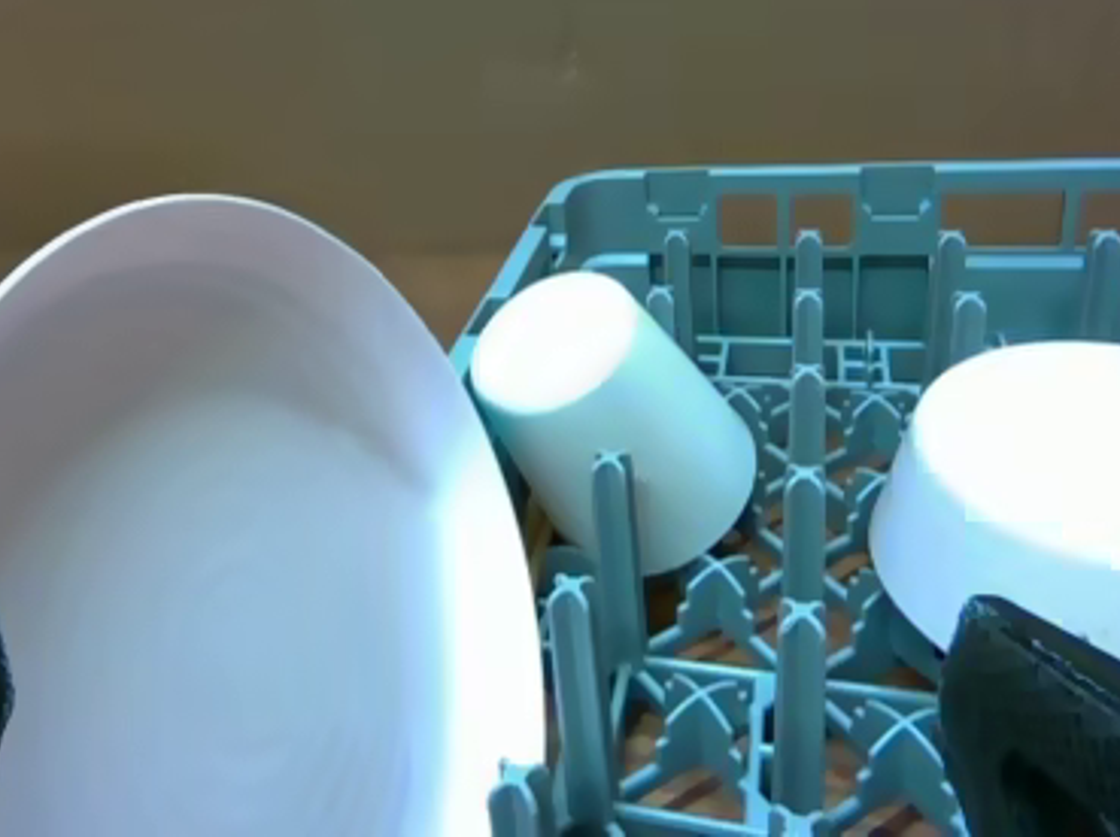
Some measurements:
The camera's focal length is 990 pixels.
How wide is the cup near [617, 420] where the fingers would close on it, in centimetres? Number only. 6.3
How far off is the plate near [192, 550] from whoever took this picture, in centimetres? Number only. 20.4
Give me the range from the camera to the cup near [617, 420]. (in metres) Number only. 0.291
